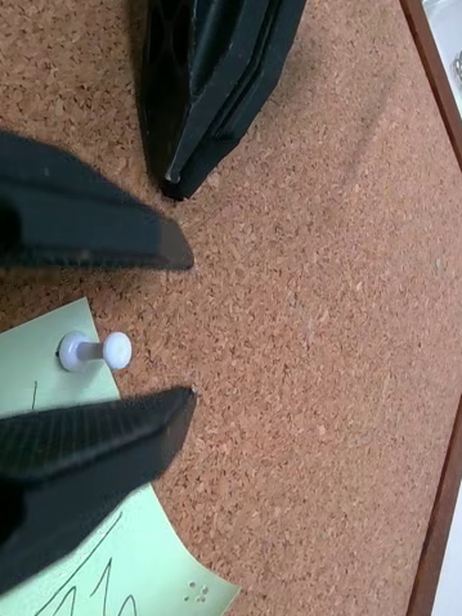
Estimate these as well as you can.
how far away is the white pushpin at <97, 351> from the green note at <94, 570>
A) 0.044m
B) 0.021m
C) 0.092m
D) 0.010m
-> A)
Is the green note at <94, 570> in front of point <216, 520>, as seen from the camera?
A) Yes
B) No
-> A)
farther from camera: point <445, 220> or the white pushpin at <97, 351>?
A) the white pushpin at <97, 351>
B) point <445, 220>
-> B)
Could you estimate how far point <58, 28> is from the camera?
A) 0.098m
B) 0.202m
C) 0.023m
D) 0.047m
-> A)
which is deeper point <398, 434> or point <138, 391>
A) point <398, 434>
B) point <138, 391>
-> A)
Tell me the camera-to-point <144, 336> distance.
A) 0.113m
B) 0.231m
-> A)
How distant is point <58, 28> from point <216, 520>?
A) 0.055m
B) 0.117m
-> B)
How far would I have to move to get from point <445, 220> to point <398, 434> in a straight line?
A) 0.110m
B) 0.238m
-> A)
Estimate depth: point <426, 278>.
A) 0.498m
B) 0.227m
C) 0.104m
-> B)
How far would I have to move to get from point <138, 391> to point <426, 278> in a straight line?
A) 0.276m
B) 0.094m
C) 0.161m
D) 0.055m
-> C)
